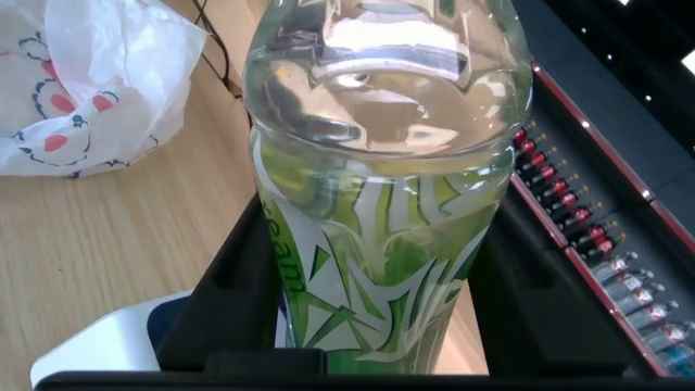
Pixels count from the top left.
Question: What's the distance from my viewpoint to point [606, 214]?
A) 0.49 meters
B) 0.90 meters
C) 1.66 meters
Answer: C

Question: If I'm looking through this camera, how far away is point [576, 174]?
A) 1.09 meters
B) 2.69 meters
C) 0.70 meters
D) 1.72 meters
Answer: D

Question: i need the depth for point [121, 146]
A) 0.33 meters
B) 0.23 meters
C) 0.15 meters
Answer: B

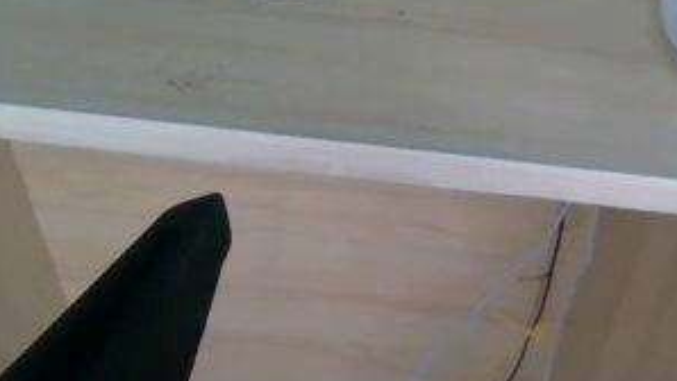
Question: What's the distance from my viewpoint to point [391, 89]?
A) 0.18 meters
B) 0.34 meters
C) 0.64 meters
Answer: B

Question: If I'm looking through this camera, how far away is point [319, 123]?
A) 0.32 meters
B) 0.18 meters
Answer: A

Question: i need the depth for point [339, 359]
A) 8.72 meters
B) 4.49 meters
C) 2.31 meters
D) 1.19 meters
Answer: D

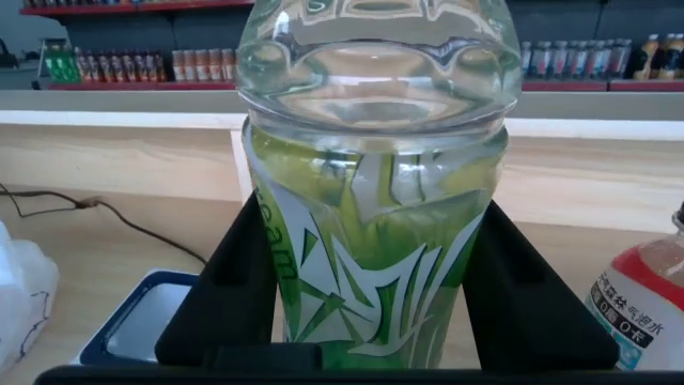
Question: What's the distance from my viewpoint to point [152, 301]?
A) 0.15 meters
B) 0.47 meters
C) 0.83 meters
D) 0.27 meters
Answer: D

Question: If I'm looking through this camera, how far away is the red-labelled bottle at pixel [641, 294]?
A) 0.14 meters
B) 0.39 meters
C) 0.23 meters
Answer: A

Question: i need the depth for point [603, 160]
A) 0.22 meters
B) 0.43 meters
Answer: B

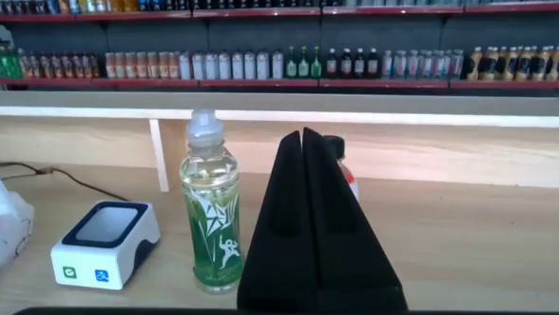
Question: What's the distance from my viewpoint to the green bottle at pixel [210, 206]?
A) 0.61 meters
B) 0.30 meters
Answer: B

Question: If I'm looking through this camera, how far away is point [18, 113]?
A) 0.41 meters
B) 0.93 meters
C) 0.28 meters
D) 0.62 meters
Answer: D

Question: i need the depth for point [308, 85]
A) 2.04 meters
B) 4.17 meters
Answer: A

